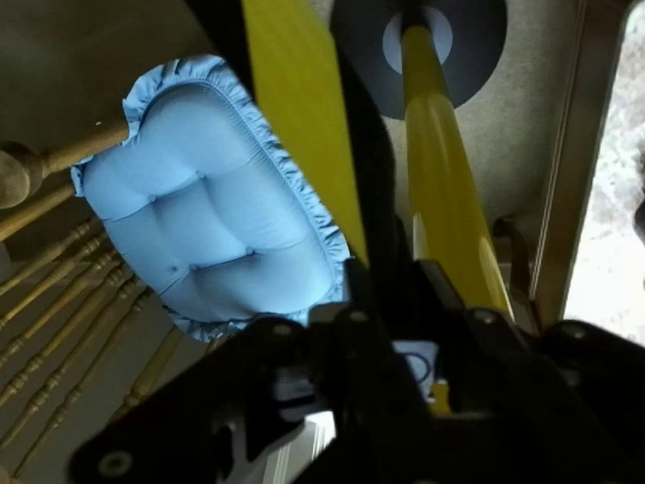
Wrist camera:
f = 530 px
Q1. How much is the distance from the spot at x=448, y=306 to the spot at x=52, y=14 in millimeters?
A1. 1308 millimeters

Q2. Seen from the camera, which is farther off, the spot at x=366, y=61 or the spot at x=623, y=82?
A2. the spot at x=366, y=61

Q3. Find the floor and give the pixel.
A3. x=534, y=56

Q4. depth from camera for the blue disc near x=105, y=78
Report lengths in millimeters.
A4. not in frame

